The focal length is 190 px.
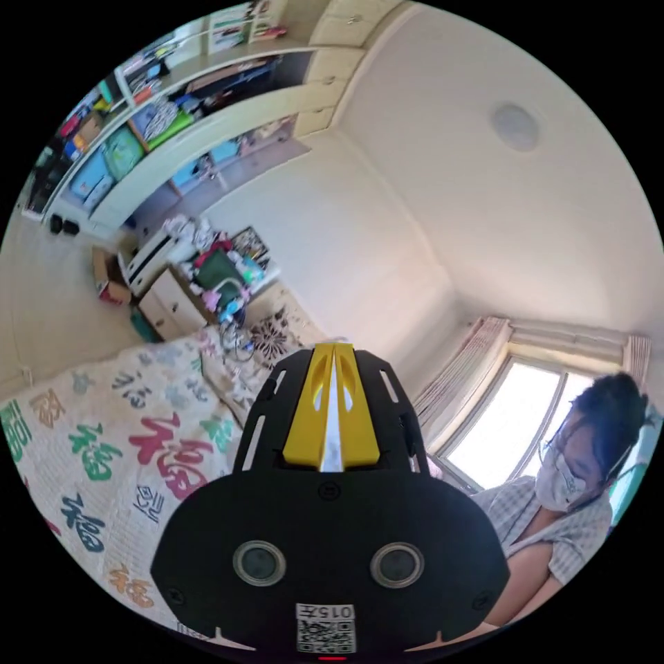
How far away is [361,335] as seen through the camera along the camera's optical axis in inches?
92.63

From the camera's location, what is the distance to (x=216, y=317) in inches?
53.36

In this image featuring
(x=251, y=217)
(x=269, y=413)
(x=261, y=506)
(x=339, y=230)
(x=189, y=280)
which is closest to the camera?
(x=261, y=506)

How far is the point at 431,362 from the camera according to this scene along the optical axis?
2.72 m

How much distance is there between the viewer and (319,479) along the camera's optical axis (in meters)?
0.05

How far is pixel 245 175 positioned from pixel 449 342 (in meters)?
3.65

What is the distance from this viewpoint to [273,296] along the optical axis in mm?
1912

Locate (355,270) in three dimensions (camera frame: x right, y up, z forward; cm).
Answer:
(26.0, 79.8, 220.9)

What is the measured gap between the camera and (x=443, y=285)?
2.71 m

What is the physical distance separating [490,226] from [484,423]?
7.392ft

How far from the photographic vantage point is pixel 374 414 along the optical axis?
0.247 ft

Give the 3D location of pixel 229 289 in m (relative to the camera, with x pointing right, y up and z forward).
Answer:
(-0.866, 0.398, 1.444)

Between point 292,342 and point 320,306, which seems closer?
point 292,342

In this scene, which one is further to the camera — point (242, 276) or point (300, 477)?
point (242, 276)

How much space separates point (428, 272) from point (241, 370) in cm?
270.8

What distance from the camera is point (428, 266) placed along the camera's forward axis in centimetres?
256.3

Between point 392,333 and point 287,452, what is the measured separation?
2.57 m

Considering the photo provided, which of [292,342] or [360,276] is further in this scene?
[360,276]

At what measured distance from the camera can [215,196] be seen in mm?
1534

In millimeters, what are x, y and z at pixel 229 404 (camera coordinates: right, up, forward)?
(-461, -296, 754)

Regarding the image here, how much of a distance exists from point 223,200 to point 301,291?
136.9cm

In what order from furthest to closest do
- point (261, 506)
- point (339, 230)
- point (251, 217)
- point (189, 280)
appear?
point (339, 230) > point (251, 217) > point (189, 280) > point (261, 506)

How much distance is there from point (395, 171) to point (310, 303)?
6.685 feet
